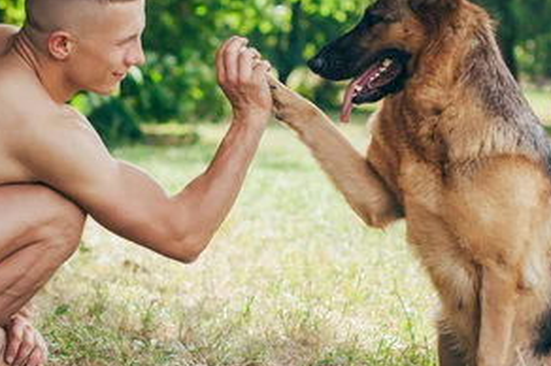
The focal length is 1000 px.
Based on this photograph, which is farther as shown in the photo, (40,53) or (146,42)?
(146,42)

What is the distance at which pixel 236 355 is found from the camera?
14.2 ft

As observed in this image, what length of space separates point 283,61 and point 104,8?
132 ft

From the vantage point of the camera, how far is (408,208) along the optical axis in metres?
3.77

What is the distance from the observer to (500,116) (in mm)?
3763

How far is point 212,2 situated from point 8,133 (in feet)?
51.8

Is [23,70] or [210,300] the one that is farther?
[210,300]

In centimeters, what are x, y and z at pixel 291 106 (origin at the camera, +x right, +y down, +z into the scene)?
(6, -31, 410)

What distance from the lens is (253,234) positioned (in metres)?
7.64

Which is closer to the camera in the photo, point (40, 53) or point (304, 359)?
point (40, 53)

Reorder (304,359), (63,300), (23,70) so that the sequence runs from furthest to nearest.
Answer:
(63,300) → (304,359) → (23,70)

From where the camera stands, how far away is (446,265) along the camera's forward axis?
3729mm

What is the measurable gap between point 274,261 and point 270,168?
811 cm

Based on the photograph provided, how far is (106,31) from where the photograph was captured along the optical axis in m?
3.37

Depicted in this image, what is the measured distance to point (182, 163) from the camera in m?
15.1

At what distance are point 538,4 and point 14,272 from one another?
2702 centimetres

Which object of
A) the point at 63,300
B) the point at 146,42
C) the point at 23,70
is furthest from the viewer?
the point at 146,42

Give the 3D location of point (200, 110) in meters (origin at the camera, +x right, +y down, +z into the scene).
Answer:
(-1.89, -1.83, 25.30)

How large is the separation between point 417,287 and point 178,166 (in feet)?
28.8

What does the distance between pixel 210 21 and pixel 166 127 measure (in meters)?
7.02

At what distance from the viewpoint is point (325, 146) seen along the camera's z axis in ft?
13.2

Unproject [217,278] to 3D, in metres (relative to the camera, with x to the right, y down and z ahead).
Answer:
(-0.35, 0.57, 5.99)

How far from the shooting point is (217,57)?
3.69 metres
